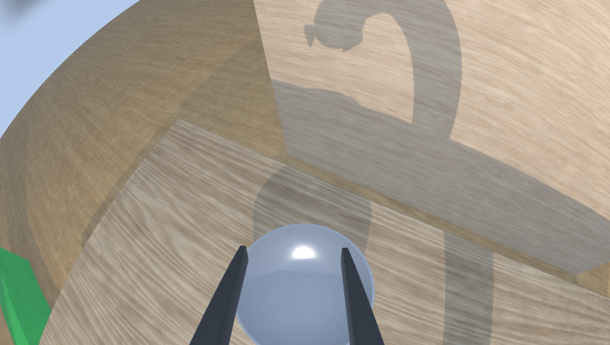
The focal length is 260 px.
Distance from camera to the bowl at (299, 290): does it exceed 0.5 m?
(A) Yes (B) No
(B) No
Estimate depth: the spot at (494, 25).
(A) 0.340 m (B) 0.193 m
(A) 0.340 m
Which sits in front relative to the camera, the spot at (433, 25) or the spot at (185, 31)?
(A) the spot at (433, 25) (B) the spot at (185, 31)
(A) the spot at (433, 25)
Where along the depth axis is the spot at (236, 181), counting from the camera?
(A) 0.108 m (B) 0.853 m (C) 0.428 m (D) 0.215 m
(C) 0.428 m
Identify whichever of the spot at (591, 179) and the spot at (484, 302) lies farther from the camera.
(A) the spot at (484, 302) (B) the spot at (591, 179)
(B) the spot at (591, 179)
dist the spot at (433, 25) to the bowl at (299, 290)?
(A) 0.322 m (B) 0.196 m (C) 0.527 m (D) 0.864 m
(C) 0.527 m
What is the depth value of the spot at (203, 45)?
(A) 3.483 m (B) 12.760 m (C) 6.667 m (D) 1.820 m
(D) 1.820 m
